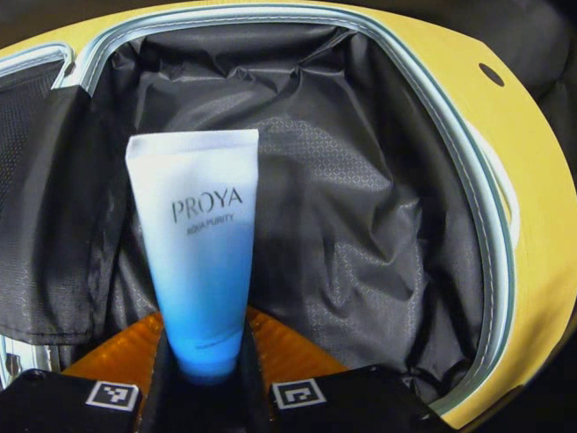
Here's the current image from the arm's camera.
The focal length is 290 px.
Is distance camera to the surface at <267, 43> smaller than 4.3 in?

no

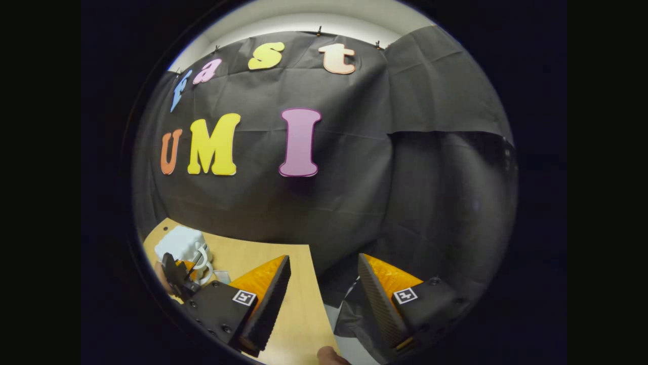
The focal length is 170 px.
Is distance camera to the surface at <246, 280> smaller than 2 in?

no

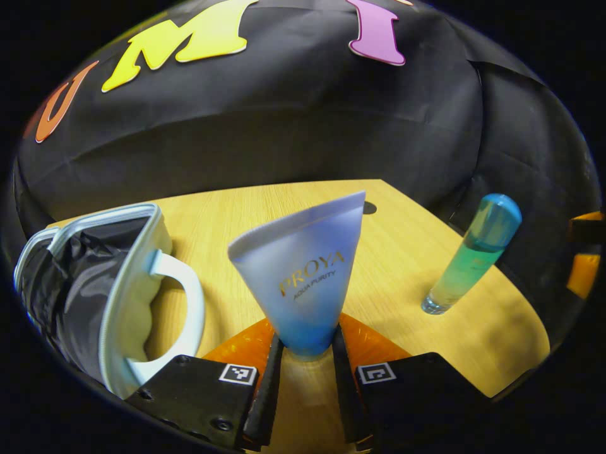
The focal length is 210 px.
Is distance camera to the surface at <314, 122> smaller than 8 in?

no

